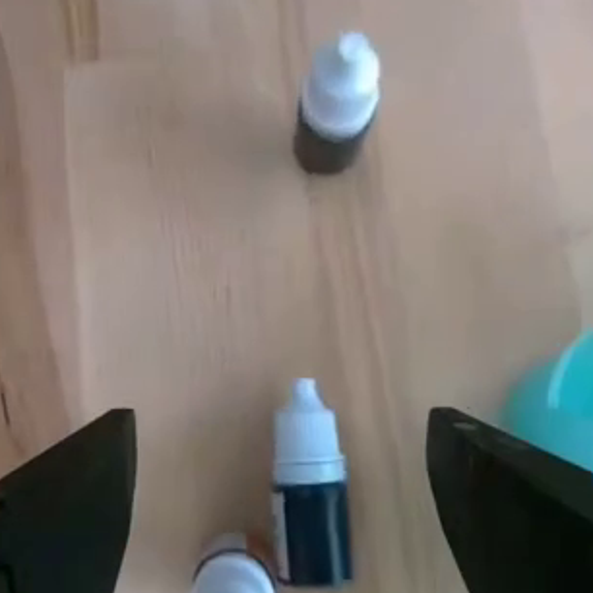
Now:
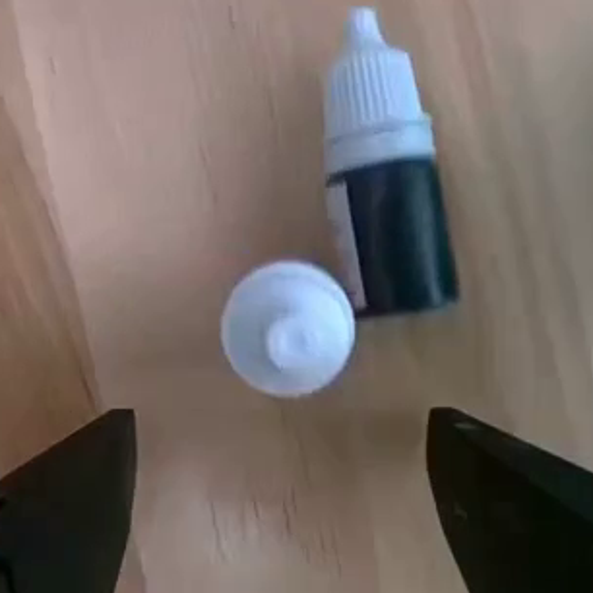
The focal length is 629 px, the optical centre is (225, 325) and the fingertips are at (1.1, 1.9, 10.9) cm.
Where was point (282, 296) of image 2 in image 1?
out of view
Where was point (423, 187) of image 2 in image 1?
[334, 503]
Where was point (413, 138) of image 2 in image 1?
[330, 471]
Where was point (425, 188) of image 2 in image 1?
[336, 504]
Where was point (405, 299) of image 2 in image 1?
[317, 578]
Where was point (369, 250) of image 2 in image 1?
[294, 543]
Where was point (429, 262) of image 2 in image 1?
[335, 555]
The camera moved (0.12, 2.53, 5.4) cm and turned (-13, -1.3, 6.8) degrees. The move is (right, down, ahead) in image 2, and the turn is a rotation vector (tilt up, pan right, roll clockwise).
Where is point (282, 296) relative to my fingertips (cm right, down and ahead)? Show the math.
In image 1: out of view, so can't triangulate
Depth by eye ≈ 7.7 cm
Right of the camera = (x - centre x) · depth / focal length = (282 - 225) · 7.7 / 629 = 0.7 cm
Down from the camera = (y - centre y) · depth / focal length = (296 - 325) · 7.7 / 629 = -0.4 cm
From the fingertips = (right, down, depth) - fingertips = (0.7, -0.4, 7.7) - (1.1, 1.9, 10.9) = (-0.4, -2.3, -3.2) cm
Between the fingers? no
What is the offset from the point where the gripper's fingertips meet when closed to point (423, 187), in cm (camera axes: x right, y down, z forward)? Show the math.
In image 1: (334, 503)
Lens distortion: small
Without the rotation = (334, 503) rotated by (13, 1.3, -6.8) degrees = (356, 342)
Parallax in y = 342 - 187 = 155 px
Pixels from centre = 342 - 325 = 17 px
Depth = (focal length · move down - pixels from centre · move ahead) / parallax = (629 · 2.53 - 17 · 5.4) / 155 = (1591.37 - 91.8) / 155 = 1499.57 / 155 = 9.7 cm
Right of the camera = (x - centre x) · depth / focal length = (423 - 225) · 9.7 / 629 = 3.1 cm
Down from the camera = (y - centre y) · depth / focal length = (187 - 325) · 9.7 / 629 = -2.1 cm
From the fingertips = (right, down, depth) - fingertips = (3.1, -2.1, 9.7) - (1.1, 1.9, 10.9) = (2.0, -4.0, -1.2) cm
Between the fingers? no
